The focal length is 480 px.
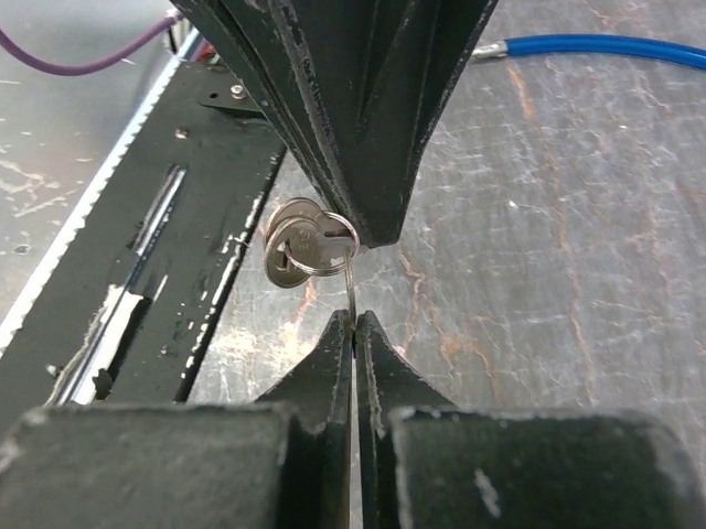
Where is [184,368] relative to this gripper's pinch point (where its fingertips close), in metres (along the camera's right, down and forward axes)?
(-0.096, 0.042, 0.123)

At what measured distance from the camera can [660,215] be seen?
0.962 ft

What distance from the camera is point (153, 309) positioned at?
29.2 cm

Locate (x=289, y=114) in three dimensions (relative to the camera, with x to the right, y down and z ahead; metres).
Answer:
(-0.015, -0.035, 0.111)

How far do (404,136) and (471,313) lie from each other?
16.8 cm

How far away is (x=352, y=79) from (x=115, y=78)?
0.371 m

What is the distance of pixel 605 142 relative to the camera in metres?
0.324

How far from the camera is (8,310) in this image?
298mm

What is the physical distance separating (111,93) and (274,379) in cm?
28.5

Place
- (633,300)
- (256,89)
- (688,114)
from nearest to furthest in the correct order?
(256,89) → (633,300) → (688,114)

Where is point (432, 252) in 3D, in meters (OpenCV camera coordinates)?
(0.050, -0.007, 0.294)

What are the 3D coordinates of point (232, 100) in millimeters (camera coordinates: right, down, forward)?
(-92, -125, 365)

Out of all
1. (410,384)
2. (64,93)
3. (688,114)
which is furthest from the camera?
(64,93)

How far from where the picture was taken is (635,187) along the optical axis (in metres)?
0.304

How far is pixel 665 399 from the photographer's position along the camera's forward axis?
0.240m

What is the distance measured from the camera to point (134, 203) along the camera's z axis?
33.0 centimetres

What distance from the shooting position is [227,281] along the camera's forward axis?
0.297 metres

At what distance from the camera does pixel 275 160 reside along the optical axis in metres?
0.342

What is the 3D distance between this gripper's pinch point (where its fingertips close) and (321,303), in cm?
13.7

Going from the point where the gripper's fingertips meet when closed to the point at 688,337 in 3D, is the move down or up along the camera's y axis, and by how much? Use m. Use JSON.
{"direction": "down", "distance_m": 0.023}

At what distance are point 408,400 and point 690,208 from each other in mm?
299

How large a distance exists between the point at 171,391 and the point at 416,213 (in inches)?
7.15

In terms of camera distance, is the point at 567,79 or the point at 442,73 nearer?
the point at 442,73

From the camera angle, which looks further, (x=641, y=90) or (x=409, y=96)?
(x=641, y=90)

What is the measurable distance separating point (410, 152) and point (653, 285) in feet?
0.707

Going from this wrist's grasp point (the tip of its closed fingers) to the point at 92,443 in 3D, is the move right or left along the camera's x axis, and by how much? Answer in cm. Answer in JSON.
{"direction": "left", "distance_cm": 1.9}

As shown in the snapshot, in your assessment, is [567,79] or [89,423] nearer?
[89,423]
